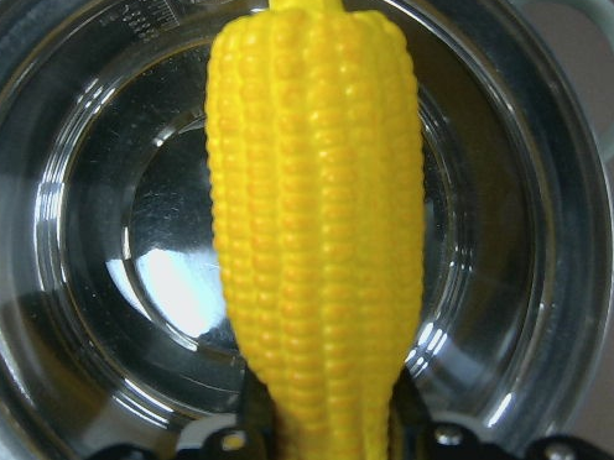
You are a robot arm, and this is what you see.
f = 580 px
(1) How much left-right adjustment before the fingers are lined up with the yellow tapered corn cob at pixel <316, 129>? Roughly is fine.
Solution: 4 mm to the left.
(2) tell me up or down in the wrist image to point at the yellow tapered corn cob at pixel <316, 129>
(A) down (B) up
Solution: B
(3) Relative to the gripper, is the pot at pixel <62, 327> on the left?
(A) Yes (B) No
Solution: A
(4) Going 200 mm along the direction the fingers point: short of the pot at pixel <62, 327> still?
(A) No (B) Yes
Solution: A
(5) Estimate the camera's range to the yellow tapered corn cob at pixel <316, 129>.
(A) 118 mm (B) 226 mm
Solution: A
